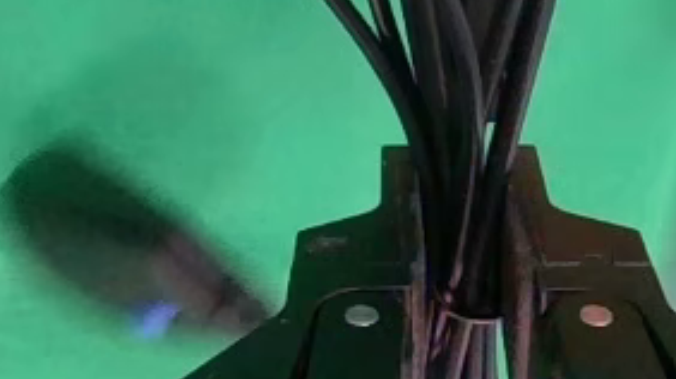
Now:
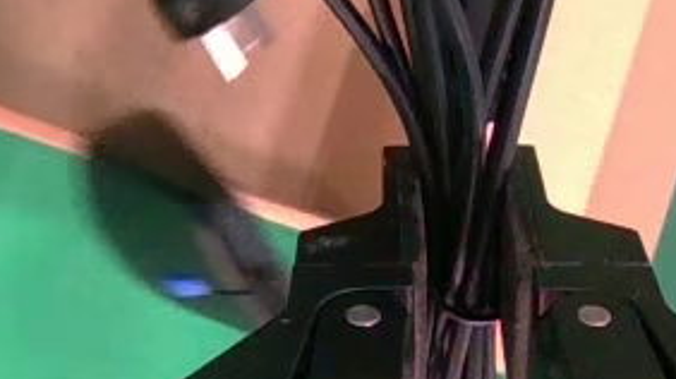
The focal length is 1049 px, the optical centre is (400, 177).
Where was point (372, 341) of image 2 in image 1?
on the gripper
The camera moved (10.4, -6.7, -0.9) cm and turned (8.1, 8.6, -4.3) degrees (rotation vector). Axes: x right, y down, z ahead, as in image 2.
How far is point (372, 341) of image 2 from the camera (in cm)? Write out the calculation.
Match in image 1: it moves with the camera, so can't triangulate
Estimated depth ≈ 11.0 cm
